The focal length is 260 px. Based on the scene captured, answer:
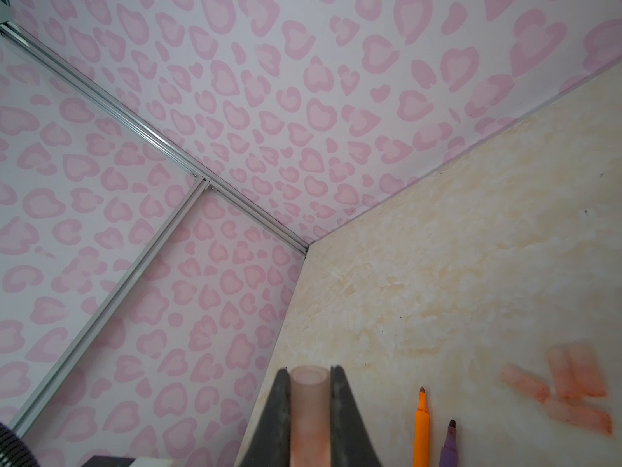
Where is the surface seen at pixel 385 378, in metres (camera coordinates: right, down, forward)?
(0.107, 0.197, 0.378)

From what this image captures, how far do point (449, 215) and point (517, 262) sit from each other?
0.145m

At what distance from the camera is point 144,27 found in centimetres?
56.6

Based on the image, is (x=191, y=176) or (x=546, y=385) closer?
(x=546, y=385)

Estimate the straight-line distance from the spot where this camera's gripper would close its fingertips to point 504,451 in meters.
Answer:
0.267

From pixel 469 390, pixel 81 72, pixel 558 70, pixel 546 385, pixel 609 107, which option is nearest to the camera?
pixel 546 385

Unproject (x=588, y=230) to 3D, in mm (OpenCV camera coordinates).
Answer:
(293, -3, 280)

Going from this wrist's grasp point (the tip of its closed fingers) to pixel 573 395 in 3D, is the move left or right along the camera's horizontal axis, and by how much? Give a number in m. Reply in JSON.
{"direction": "right", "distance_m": 0.221}

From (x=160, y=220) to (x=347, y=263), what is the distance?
0.524 meters

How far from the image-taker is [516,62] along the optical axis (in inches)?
16.37

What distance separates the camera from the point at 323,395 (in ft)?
0.294

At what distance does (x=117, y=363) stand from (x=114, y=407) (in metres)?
0.081

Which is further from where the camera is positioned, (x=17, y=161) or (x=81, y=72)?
(x=81, y=72)

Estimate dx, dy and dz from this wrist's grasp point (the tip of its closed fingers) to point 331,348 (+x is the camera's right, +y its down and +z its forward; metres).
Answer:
(0.043, 0.160, 0.416)

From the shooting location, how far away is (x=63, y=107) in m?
0.670

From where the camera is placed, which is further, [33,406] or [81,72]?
[81,72]

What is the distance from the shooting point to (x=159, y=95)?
681mm

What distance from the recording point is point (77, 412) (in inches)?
20.33

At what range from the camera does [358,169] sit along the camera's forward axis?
65.0 cm

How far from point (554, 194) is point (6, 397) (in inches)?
36.79

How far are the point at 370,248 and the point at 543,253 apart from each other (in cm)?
31.5

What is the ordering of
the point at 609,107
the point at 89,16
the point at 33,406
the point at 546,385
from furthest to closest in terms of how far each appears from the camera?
the point at 89,16 → the point at 33,406 → the point at 609,107 → the point at 546,385

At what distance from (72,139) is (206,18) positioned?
46.3 centimetres

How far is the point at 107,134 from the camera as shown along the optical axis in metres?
0.711

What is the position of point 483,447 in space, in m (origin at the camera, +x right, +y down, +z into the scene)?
(0.166, 0.192, 0.252)

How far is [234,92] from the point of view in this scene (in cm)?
60.9

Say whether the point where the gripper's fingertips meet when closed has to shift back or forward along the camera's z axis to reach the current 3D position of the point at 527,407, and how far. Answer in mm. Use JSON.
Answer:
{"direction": "forward", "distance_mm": 149}
